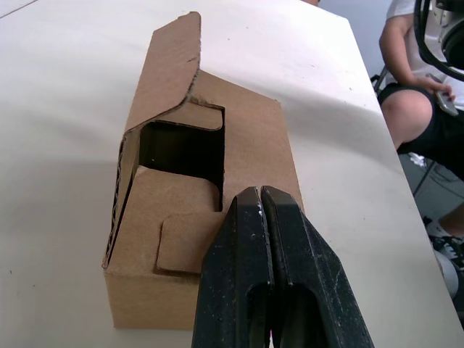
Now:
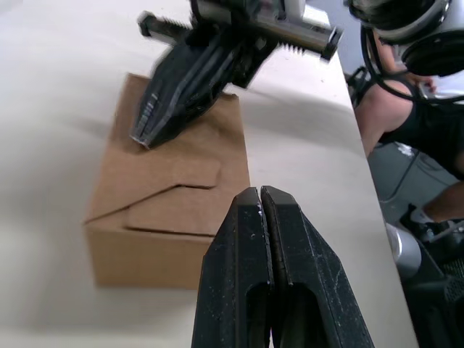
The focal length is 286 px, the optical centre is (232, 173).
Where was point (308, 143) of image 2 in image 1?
[341, 153]
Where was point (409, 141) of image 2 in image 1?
[426, 151]
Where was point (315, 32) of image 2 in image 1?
moved
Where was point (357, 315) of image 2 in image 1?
on the gripper
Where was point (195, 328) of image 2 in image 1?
on the gripper
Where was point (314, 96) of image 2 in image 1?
[343, 103]
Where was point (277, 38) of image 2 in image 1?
moved
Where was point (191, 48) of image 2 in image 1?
moved
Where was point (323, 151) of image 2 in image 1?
[358, 162]
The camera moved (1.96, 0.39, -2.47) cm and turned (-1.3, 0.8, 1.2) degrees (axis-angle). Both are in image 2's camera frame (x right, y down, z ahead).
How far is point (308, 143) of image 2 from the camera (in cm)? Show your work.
In image 1: (341, 153)
Lens distortion: small
With the camera's turn undone = (341, 153) rotated by (1.3, -0.8, -1.2) degrees = (336, 144)
Shift in x = 336 - 308 = 28 px
Pixels from centre = 336 - 232 = 104 px
Depth = (focal length × move right - pixels from centre × move ahead) / shift = (286 × 1.96 - 104 × (-2.47)) / 28 = (560.56 - (-256.88)) / 28 = 817.44 / 28 = 29.2 cm
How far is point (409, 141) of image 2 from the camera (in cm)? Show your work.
In image 1: (426, 151)
Lens distortion: small
With the camera's turn undone = (426, 151) rotated by (1.3, -0.8, -1.2) degrees = (420, 141)
Shift in x = 420 - 409 = 11 px
Pixels from centre = 420 - 232 = 188 px
Depth = (focal length × move right - pixels from centre × move ahead) / shift = (286 × 1.96 - 188 × (-2.47)) / 11 = (560.56 - (-464.36)) / 11 = 1024.92 / 11 = 93.2 cm
